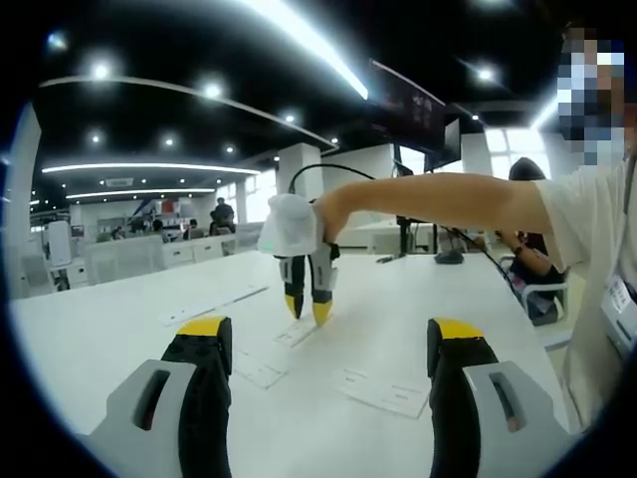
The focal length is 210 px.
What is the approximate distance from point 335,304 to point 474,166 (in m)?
5.121

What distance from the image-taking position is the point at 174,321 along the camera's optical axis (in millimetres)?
321

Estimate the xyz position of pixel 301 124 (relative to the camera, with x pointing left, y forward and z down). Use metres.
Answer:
(0.530, 3.747, -2.124)

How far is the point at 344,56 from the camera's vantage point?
1.918 m

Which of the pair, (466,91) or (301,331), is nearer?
(301,331)

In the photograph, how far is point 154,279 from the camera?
63.5 cm

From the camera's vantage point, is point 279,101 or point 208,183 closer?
point 279,101

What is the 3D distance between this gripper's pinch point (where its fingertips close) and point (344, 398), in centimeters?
12.4

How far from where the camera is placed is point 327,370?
0.215 m

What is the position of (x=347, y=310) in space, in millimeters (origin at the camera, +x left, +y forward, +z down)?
(-38, 386, 147)

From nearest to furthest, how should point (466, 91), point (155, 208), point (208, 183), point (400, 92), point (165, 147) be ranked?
point (400, 92), point (466, 91), point (165, 147), point (155, 208), point (208, 183)

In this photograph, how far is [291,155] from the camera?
4777mm

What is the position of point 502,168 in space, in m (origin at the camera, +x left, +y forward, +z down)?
(-3.983, 3.445, -1.479)

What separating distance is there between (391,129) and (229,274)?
924 millimetres

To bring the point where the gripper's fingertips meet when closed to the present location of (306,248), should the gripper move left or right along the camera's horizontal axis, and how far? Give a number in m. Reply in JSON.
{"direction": "left", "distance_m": 0.024}

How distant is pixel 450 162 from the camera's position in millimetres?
1450

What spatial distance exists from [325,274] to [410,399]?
202 mm

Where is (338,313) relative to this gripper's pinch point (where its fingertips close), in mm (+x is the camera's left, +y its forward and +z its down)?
(-23, 254, 99)

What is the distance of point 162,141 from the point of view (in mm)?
2984

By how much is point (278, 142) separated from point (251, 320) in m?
4.795

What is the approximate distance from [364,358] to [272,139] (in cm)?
478.6

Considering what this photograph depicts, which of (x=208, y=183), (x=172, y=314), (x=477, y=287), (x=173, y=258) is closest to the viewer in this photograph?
(x=172, y=314)

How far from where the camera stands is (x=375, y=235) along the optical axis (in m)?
2.504

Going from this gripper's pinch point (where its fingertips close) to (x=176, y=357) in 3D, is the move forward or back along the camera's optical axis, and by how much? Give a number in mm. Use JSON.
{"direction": "back", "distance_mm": 62}

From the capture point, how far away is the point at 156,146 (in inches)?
120.28

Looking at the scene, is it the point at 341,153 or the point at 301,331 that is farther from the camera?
the point at 341,153

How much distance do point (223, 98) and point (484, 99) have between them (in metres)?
4.353
